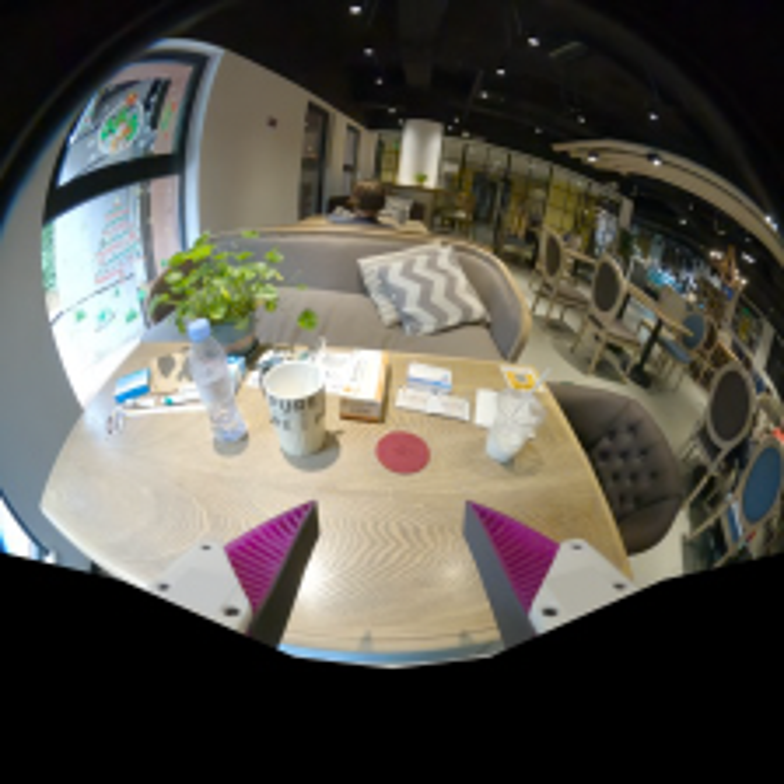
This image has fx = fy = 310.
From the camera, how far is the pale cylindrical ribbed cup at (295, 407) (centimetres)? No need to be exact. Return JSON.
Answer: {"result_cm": 40}
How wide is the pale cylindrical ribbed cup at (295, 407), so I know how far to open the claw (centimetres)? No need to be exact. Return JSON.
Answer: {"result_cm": 8}
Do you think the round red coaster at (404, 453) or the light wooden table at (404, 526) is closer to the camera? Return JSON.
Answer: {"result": "light wooden table"}
